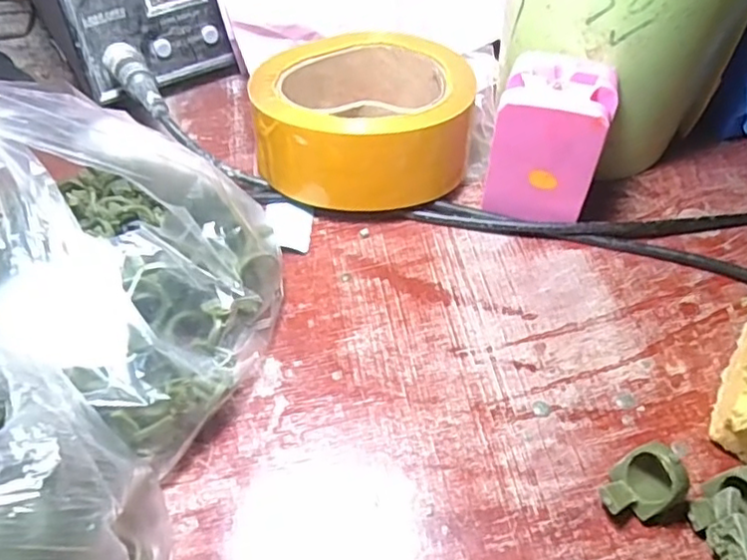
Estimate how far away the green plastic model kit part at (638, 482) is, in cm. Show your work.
Endpoints: (605, 508), (681, 460)
Actual size ≈ 3.1 cm
Size in the image = √((681 − 605)² + (508 − 460)²) = 90 px
Focal length ≈ 650 px
Distance = focal length × actual size / size in the image = 650 × 3.1 / 90 = 22.4 cm
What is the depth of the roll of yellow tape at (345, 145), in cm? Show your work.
Endpoints: (247, 92), (477, 92)
Actual size ≈ 11.7 cm
Size in the image = 477 − 247 = 230 px
Distance = focal length × actual size / size in the image = 650 × 11.7 / 230 = 33.1 cm
